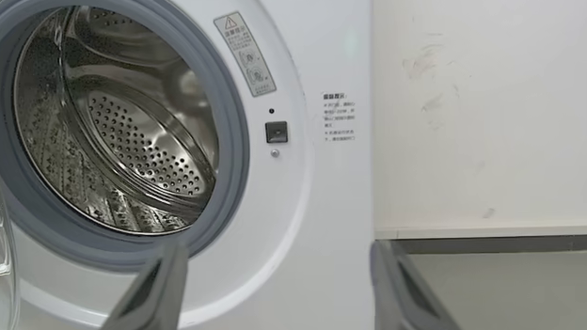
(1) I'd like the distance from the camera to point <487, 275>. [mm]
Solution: Roughly 1060mm.
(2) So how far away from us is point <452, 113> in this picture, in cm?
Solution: That's 107cm.
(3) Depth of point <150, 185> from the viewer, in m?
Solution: 0.96m.
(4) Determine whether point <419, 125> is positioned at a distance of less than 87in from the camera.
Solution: yes
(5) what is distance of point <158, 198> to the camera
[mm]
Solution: The camera is 954mm from point <158, 198>.
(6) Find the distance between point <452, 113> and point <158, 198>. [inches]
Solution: That's roughly 26in.
